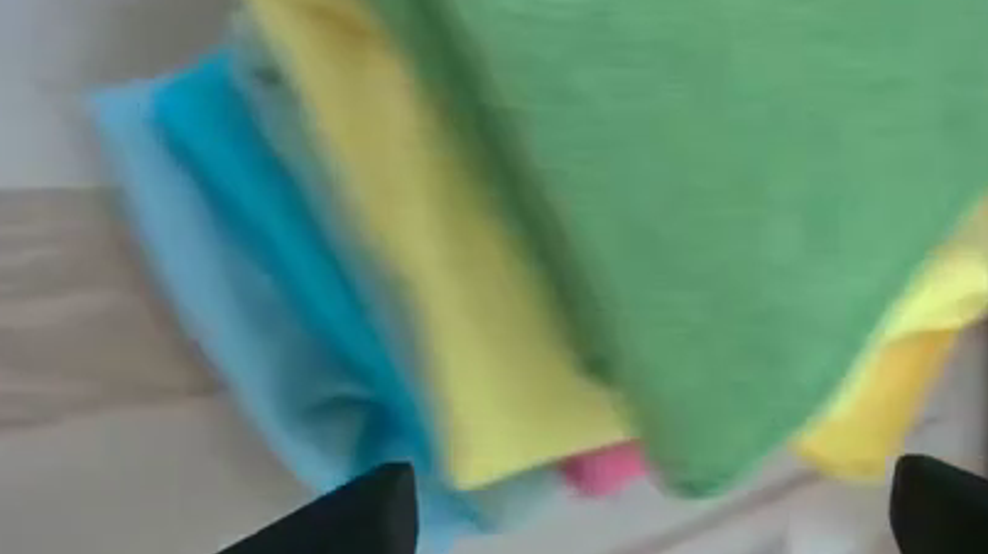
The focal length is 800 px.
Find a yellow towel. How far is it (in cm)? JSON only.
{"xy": [530, 413], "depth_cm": 13.6}
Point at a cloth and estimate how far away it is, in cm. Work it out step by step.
Pixel: (312, 410)
Opposite edges: (182, 322), (257, 270)
Span in pixels = sqrt((257 - 182)**2 + (322 - 270)**2) = 91 px
Actual span ~ 1.9 cm
Depth = focal length * actual span / span in pixels = 800 * 1.9 / 91 = 16.7 cm
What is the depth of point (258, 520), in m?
0.190
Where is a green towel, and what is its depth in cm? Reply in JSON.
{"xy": [714, 74], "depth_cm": 12.8}
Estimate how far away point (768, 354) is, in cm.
13.2
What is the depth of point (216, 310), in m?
0.170
